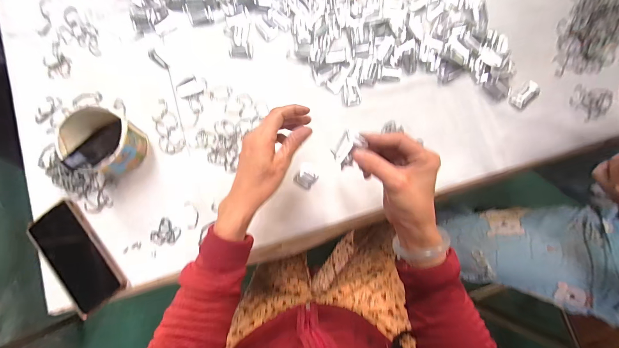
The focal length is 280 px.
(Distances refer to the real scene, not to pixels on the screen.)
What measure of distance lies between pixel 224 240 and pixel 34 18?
53.0cm

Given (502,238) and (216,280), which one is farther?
(502,238)

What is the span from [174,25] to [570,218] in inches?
32.45

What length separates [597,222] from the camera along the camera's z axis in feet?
1.697

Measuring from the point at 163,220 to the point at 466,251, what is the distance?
58.8cm

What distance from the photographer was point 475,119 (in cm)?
47.0

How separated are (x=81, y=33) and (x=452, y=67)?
0.637 meters

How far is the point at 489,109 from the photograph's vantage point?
470mm

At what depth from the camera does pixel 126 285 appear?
41.6cm

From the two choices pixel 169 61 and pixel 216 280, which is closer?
pixel 216 280

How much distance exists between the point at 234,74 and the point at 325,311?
424mm

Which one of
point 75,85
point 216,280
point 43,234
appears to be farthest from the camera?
point 75,85

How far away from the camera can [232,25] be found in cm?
48.0

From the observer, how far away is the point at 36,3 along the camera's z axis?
47.5 cm

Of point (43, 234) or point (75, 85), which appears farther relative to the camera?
point (75, 85)

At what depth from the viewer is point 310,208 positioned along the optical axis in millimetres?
445

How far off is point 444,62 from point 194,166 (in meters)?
0.453

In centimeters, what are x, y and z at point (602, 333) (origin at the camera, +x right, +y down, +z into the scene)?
(65.5, 35.8, 61.5)

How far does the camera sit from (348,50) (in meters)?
0.471

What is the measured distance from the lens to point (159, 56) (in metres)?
0.465

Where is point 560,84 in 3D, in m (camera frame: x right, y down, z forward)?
(0.437, -0.156, 0.479)

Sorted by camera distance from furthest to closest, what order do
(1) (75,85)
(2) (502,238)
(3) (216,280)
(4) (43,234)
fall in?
(2) (502,238), (1) (75,85), (4) (43,234), (3) (216,280)

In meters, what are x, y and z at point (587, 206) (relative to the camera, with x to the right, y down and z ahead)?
(0.588, 0.070, 0.582)
